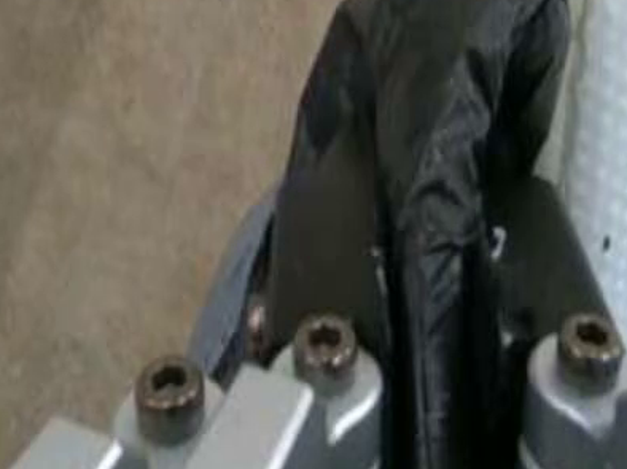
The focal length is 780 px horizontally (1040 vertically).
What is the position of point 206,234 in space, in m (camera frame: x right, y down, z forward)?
(-0.091, -0.002, 0.669)

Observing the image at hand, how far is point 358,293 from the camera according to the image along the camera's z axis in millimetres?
101

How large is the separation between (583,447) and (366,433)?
0.98 inches

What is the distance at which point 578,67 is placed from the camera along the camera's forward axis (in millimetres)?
140

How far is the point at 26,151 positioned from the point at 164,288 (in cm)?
14.2

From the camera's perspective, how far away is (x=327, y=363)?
0.303 feet

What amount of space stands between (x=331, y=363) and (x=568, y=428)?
28 millimetres

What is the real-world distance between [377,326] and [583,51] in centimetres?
6.8

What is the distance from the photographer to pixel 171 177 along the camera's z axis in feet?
2.229

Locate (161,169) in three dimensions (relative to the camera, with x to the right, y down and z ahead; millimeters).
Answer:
(-131, -44, 678)

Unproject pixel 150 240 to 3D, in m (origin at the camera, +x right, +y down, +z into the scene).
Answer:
(-0.133, 0.002, 0.648)

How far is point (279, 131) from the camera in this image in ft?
2.419

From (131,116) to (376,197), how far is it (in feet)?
1.991

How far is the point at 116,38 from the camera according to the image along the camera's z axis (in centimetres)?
72.0

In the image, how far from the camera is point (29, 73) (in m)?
0.671

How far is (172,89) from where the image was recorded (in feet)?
2.355

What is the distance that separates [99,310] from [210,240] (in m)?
0.104

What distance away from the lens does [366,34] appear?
0.426ft
